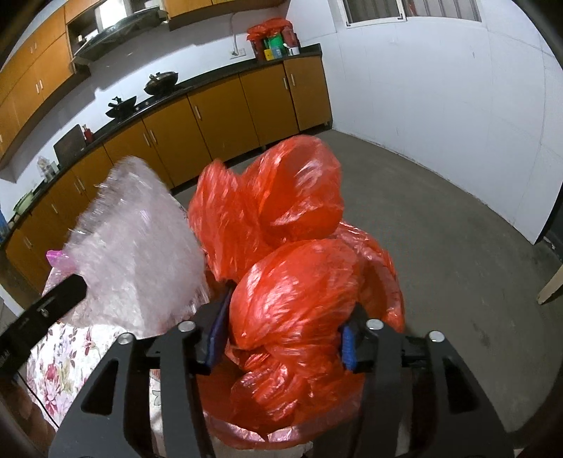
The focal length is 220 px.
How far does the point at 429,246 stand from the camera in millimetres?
752

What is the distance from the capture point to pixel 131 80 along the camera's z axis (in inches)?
51.17

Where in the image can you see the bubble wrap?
[141,254]

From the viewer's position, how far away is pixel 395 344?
0.198 feet

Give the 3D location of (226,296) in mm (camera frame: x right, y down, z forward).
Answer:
(-24, 30, 92)

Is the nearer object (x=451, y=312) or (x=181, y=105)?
(x=451, y=312)

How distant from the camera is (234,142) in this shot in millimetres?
1623

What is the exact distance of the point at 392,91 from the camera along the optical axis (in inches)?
41.95

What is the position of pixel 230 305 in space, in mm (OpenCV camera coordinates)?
(-22, 33, 88)

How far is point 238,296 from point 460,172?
4.475ft

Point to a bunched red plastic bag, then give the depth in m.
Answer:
(282, 229), 0.108 m

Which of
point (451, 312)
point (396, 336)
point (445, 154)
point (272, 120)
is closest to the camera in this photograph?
point (396, 336)

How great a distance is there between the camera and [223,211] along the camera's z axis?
10.6 cm

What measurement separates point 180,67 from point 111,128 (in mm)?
895

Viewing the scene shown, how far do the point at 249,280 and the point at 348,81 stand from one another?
1.82 m

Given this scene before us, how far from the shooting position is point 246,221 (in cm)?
10.7

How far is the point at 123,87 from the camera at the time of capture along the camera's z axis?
4.251 ft

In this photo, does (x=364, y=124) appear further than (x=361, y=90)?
Yes

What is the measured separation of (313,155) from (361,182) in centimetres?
117.5
